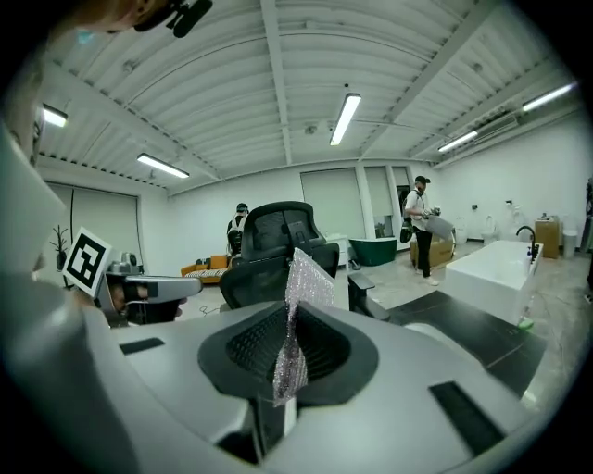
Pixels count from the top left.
- Please tell me the depth of the spot at pixel (320,172) as seen from the camera.
A) 362 cm
B) 774 cm
- A
- Range to the spot at pixel (219,276)?
A) 300 cm
B) 163 cm
- A
- Let me know the depth of the spot at pixel (232,213).
A) 358 cm
B) 712 cm
- A
- Of the spot at pixel (346,183) and the spot at pixel (185,140), which sits deeper in the scene?
A) the spot at pixel (346,183)
B) the spot at pixel (185,140)
- A
